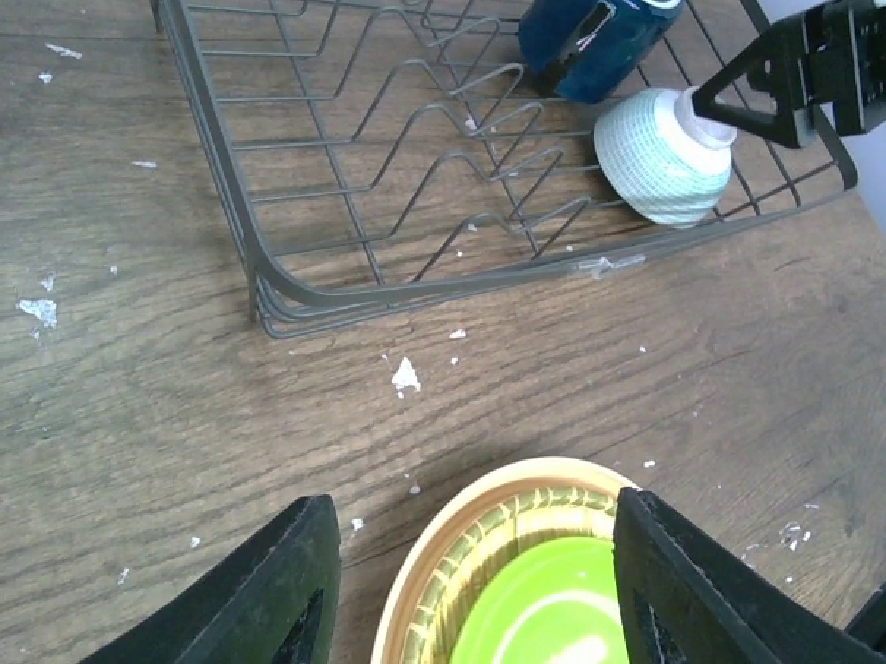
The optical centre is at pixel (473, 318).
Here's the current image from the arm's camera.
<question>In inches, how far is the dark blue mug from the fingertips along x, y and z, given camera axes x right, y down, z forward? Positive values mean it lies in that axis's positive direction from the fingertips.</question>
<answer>[3.0, -8.8, 10.4]</answer>
